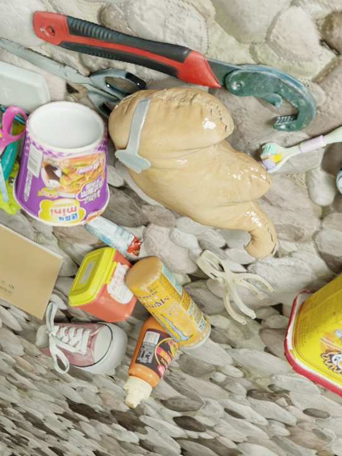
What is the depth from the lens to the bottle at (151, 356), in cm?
88.1
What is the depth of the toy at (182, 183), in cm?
57.0
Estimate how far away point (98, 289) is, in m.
0.78
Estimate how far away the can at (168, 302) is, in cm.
81.3
